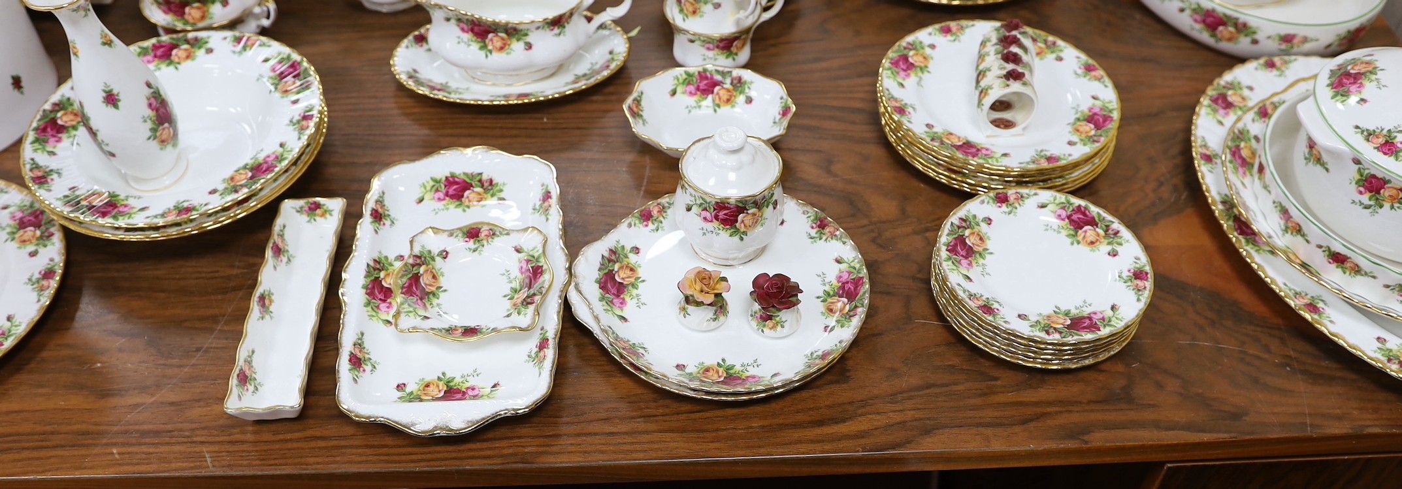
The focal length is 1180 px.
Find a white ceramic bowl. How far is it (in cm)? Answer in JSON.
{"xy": [705, 106], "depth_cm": 105.2}
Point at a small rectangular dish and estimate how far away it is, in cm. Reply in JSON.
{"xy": [286, 310], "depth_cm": 89.2}
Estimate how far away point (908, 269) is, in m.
0.935
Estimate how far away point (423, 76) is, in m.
1.075
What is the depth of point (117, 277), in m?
0.927
